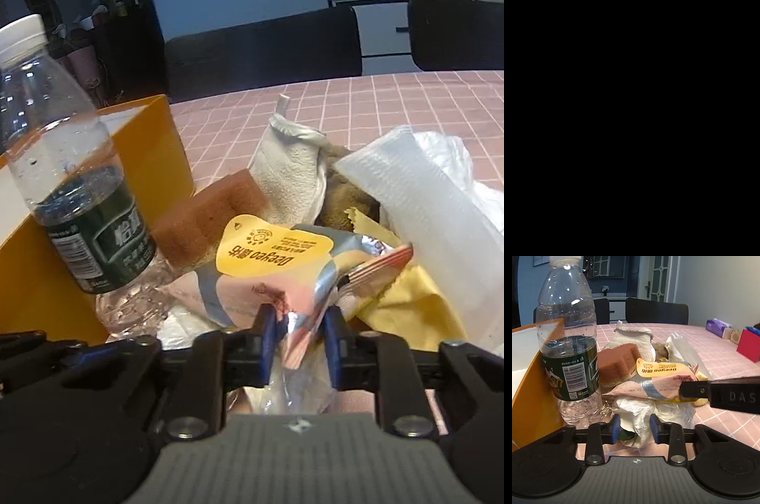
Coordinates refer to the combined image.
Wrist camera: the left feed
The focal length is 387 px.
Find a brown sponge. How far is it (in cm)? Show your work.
Position in the image: (209, 211)
Endpoints: (160, 252), (259, 188)
Span in the image = sqrt((259 - 160)^2 + (252 - 188)^2) = 118 px
Real span ≈ 7.4 cm
Distance = focal length * real span / span in the image = 387 * 7.4 / 118 = 24.3 cm
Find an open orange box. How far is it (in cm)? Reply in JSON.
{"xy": [24, 268], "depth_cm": 17.4}
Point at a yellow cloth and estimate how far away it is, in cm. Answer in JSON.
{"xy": [405, 304], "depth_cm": 18.0}
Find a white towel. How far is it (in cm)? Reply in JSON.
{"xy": [292, 170], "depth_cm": 24.9}
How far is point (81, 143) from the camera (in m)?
0.16
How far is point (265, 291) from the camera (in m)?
0.17
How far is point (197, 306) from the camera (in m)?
0.20
